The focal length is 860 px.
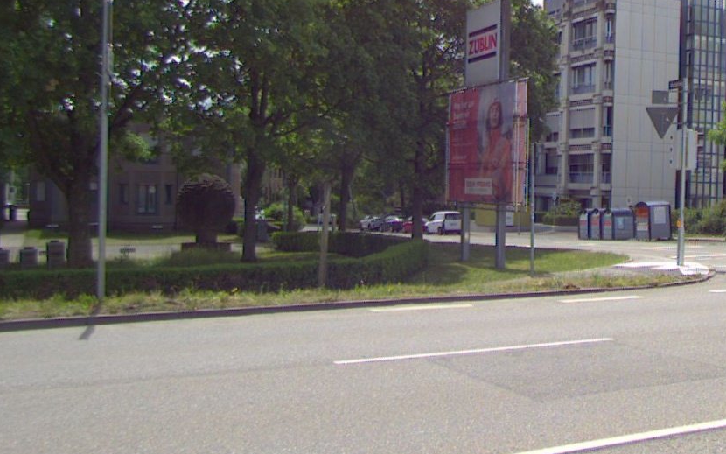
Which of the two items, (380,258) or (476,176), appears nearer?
(380,258)

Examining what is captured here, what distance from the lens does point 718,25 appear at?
68.1 meters

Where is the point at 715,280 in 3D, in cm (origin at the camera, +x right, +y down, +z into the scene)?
(615, 91, 1434)

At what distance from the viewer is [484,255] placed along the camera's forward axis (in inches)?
921

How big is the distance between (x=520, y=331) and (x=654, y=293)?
14.2 feet

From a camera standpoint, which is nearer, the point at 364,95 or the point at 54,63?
the point at 54,63

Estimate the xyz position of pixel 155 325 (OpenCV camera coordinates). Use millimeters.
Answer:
(-2173, 1007, 9803)

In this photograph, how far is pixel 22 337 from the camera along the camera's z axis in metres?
9.32

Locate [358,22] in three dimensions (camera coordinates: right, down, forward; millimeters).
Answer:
(-85, -5254, 23074)

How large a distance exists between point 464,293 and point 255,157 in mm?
14687

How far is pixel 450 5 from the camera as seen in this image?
30.6 meters

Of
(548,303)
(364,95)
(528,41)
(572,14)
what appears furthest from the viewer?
(572,14)

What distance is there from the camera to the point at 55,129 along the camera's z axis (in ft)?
71.8

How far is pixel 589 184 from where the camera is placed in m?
66.1

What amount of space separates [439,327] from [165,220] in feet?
142

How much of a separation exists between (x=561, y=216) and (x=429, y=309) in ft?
180

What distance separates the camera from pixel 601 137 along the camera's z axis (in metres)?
65.2

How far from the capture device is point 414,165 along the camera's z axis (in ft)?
101

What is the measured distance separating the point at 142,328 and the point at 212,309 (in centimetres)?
158

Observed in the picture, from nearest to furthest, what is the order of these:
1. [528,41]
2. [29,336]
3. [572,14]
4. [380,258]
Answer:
[29,336], [380,258], [528,41], [572,14]

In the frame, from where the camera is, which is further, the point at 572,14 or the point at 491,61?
the point at 572,14

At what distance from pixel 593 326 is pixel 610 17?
60162mm

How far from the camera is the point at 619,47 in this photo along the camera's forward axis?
64683mm
